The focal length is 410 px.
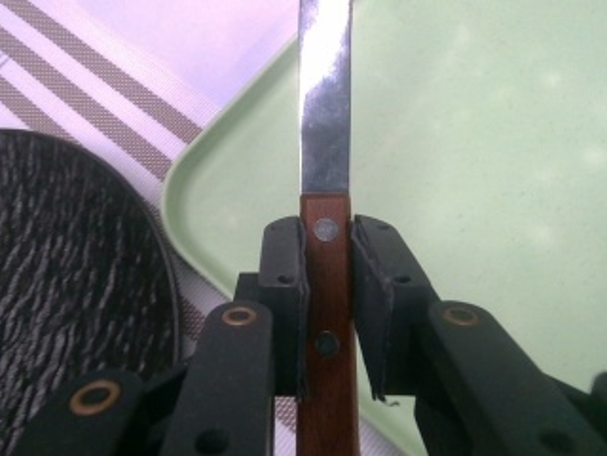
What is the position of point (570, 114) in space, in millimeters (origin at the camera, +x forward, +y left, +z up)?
(195, -123, 52)

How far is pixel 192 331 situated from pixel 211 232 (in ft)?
0.14

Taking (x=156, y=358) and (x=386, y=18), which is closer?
(x=156, y=358)

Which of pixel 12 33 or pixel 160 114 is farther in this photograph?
pixel 12 33

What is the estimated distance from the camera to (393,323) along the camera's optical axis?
7.4cm

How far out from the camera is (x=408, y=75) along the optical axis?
206 mm

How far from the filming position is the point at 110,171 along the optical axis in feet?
0.58

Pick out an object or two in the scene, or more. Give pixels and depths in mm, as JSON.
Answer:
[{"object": "knife", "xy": [323, 143], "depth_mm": 98}, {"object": "tray", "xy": [530, 171], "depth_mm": 187}]

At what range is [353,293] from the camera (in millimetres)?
92

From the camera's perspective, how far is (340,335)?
90 mm

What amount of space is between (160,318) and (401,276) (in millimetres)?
113

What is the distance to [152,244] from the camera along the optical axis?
0.17m

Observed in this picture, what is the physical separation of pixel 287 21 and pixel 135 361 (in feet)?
0.61

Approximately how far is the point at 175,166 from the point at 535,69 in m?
0.18

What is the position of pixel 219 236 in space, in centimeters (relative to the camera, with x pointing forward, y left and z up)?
(18.4, 3.8, -0.4)

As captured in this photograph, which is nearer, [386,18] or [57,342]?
[57,342]

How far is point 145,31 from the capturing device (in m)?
0.23

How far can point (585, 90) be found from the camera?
0.20 meters
